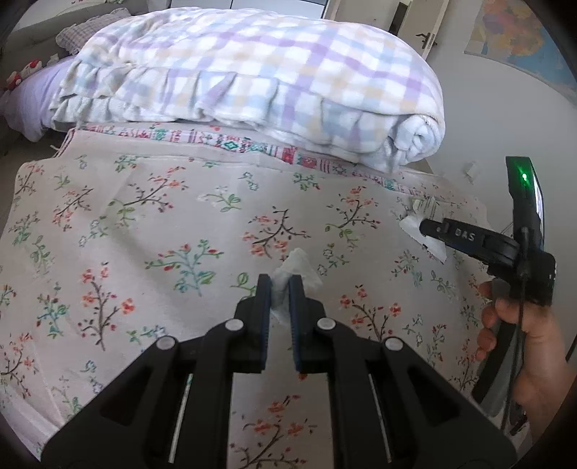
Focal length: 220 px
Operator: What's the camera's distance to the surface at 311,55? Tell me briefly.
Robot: 0.182 meters from the camera.
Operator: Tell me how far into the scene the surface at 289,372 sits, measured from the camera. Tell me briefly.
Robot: It's roughly 0.117 meters from the lens.
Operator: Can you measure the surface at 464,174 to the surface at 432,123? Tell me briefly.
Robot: Roughly 0.951 meters.
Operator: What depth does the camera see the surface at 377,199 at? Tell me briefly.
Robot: Estimated at 0.238 meters.
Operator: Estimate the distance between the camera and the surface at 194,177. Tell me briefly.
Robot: Around 0.198 meters.
